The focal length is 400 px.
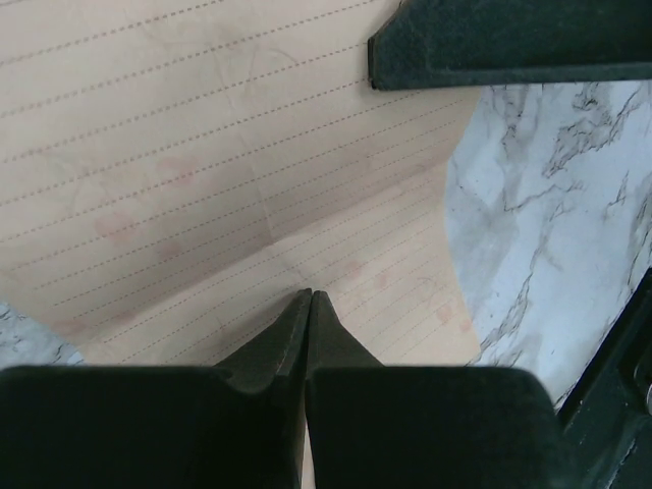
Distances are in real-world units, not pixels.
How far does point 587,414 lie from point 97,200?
285 mm

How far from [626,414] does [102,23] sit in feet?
1.141

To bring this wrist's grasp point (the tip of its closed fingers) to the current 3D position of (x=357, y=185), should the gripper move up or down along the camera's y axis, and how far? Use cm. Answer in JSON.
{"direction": "up", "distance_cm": 4.4}

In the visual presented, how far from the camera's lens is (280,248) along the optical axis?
148 mm

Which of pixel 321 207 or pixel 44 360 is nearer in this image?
pixel 44 360

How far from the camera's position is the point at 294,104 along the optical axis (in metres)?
0.142

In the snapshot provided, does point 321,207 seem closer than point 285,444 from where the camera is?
No

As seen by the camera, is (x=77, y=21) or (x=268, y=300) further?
(x=268, y=300)

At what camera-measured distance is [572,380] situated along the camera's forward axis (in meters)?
0.234

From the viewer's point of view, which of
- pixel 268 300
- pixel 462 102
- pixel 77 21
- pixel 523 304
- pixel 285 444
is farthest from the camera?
pixel 523 304

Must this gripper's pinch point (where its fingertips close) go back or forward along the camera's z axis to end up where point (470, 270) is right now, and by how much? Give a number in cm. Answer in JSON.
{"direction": "forward", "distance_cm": 4.1}

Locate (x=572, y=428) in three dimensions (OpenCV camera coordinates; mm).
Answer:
(145, 107, 237)

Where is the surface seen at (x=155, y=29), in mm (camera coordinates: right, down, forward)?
(-54, -68, 122)

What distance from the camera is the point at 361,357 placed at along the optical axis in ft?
0.282

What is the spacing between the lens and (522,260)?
0.670 ft

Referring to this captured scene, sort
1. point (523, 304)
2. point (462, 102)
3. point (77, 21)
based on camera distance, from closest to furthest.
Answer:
point (77, 21), point (462, 102), point (523, 304)

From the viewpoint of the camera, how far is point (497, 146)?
0.188m

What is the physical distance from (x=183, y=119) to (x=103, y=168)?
29 mm

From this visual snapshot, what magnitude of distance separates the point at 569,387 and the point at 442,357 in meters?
0.106

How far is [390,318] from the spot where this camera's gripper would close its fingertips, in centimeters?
4.1

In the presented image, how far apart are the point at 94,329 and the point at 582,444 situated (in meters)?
0.276

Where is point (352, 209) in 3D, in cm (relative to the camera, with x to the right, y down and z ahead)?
(0.9, -1.6, 15.8)

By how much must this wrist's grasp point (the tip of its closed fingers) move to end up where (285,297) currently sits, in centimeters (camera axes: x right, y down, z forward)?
(-1.0, -0.1, 0.2)

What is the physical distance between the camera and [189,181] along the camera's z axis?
0.429 ft

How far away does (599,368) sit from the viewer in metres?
0.245

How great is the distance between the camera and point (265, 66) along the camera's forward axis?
0.449ft

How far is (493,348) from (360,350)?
139mm
